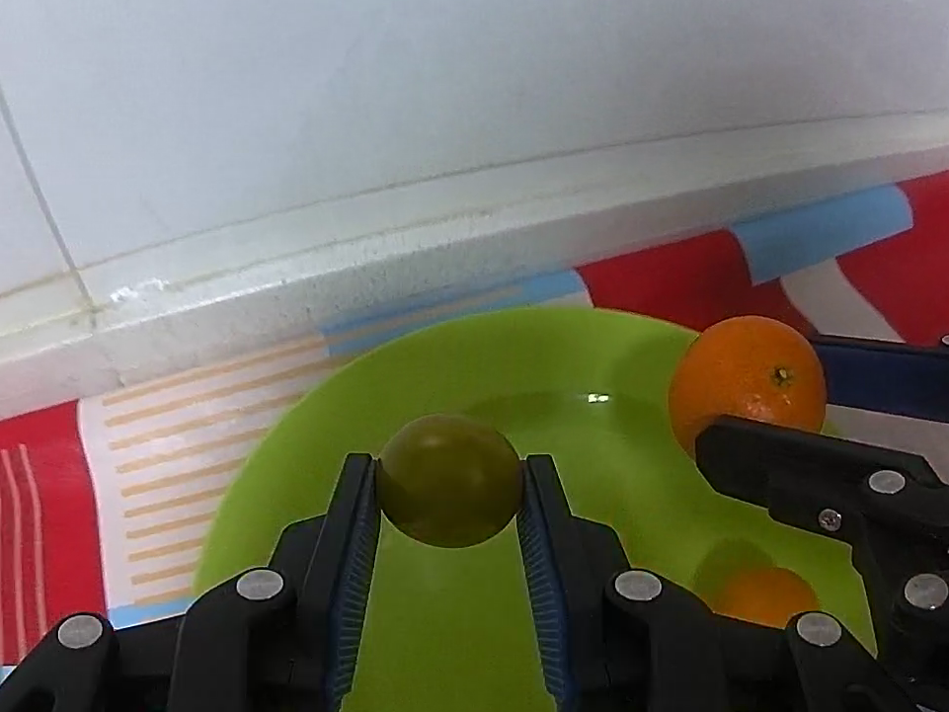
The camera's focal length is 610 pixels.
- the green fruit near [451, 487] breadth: 0.03 metres
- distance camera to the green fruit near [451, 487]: 0.10 metres
